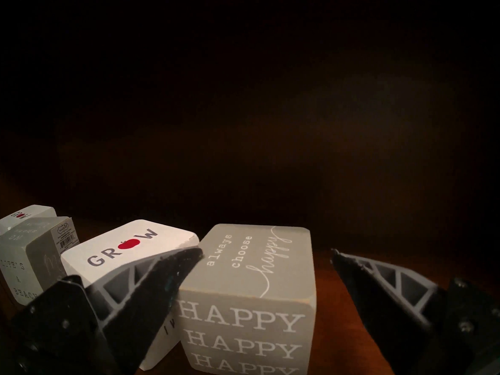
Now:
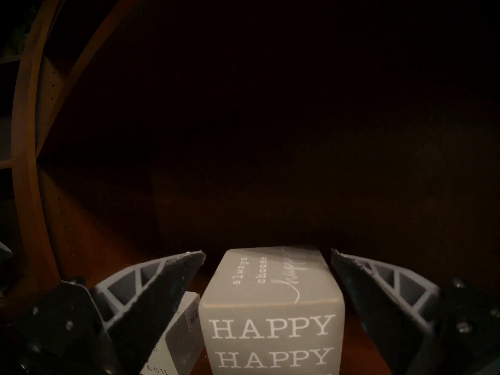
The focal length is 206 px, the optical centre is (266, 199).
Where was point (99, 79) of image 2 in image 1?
out of view
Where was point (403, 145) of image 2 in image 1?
[294, 62]
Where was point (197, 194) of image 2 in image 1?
[95, 133]
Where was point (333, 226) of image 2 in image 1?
[229, 154]
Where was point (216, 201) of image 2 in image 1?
[113, 138]
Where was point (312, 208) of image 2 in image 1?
[208, 135]
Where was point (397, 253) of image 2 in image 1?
[291, 178]
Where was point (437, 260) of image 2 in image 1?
[329, 184]
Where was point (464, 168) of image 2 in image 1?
[355, 86]
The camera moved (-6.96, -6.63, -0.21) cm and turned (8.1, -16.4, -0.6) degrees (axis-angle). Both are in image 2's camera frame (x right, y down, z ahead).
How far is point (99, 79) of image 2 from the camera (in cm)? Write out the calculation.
Match in image 1: out of view, so can't triangulate
Depth by eye ≈ 11.3 cm
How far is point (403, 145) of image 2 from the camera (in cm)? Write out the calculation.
Match in image 1: (294, 62)
Lens distortion: too large to triangulate
Depth by eye ≈ 24.8 cm
